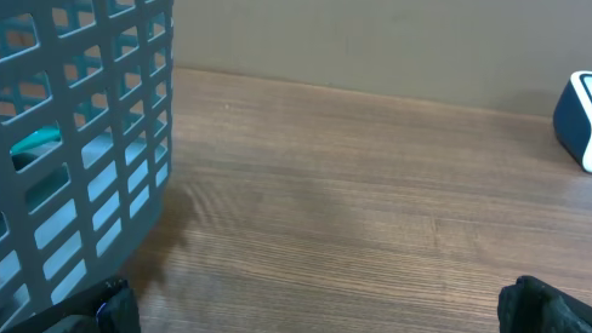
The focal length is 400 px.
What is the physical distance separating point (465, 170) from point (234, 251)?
0.277 meters

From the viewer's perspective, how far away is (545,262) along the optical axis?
1.072 feet

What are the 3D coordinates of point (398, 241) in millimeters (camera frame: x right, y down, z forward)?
(90, 66, 340)

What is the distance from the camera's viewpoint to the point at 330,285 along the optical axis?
299mm

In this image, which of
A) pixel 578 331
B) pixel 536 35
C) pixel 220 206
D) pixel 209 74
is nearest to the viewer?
pixel 578 331

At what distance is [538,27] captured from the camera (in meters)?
0.510

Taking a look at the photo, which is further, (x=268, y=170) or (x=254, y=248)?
(x=268, y=170)

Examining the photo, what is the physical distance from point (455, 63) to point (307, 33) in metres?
0.223

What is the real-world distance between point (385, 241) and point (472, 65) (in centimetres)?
35.5

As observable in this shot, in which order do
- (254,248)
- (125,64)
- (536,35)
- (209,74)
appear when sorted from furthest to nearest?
(209,74), (536,35), (254,248), (125,64)

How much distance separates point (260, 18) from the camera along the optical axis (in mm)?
577

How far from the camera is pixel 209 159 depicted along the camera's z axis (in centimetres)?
43.1

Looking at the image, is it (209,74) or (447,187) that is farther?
(209,74)

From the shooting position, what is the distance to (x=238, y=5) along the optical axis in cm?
57.2

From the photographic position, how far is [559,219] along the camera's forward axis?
1.226 ft

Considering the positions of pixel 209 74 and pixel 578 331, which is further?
pixel 209 74

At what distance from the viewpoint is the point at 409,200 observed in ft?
1.272

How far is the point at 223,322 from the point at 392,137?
313 mm

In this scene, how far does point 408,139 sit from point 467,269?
21.1cm

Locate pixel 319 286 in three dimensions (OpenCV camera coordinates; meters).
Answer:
(0.018, 0.090, 0.298)

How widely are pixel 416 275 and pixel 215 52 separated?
0.465 metres

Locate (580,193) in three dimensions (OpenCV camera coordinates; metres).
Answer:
(0.316, 0.030, 0.412)

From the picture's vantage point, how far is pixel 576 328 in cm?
6.9
